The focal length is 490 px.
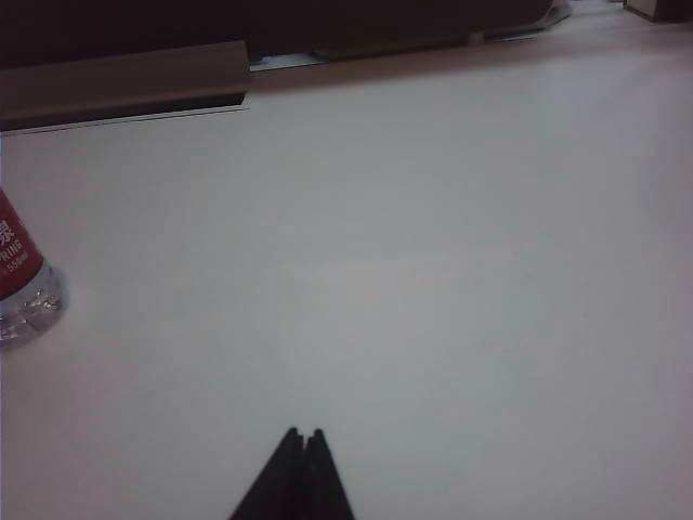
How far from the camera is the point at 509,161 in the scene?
0.438 m

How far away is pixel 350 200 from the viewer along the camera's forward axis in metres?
0.409

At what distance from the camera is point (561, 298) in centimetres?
29.5

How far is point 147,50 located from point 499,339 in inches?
24.65

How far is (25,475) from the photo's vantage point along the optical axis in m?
0.235

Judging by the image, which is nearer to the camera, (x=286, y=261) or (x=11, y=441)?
(x=11, y=441)

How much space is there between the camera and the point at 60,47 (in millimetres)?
679

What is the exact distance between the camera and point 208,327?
0.304 m

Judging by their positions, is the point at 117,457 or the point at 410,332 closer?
the point at 117,457

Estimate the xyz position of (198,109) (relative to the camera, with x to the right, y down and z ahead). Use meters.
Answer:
(-0.192, -0.185, 0.615)

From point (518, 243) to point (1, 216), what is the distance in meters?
0.332

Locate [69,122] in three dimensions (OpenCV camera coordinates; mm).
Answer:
(-355, -170, 621)

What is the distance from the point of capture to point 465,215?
14.85 inches

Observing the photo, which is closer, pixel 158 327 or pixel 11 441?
pixel 11 441

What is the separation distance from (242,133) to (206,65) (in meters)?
0.194

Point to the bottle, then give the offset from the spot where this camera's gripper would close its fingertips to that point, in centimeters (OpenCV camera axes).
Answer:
[22, 284], offset (-19.9, -2.1, 21.5)

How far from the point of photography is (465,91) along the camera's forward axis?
1.928 feet

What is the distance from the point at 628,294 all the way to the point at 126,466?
0.942 ft
